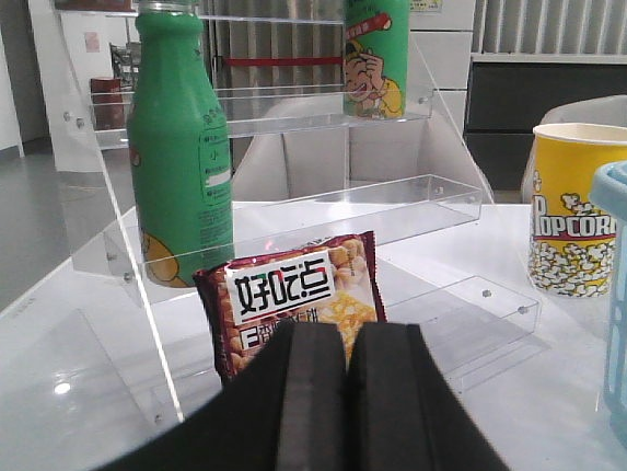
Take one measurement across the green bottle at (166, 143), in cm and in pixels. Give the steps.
True size: about 6.5 cm
Endpoints: (128, 148), (229, 135)
Size in the image = sqrt((229 - 128)^2 + (148 - 135)^2) = 102 px
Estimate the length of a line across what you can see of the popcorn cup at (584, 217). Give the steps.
True size: about 19.4 cm
Endpoints: (575, 296), (597, 124)
Size in the image = sqrt((597 - 575)^2 + (296 - 124)^2) = 173 px
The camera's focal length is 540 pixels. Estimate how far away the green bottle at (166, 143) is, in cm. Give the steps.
Depth = focal length * true size / size in the image = 540 * 6.5 / 102 = 34.4 cm
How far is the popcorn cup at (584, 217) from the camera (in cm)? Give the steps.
Depth = focal length * true size / size in the image = 540 * 19.4 / 173 = 60.6 cm
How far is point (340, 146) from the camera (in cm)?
107.8
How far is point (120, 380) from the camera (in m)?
0.45
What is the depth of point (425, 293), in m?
0.61
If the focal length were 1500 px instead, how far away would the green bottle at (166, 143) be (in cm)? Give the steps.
Depth = focal length * true size / size in the image = 1500 * 6.5 / 102 = 95.6 cm
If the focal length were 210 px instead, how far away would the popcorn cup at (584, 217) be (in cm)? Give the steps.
Depth = focal length * true size / size in the image = 210 * 19.4 / 173 = 23.5 cm
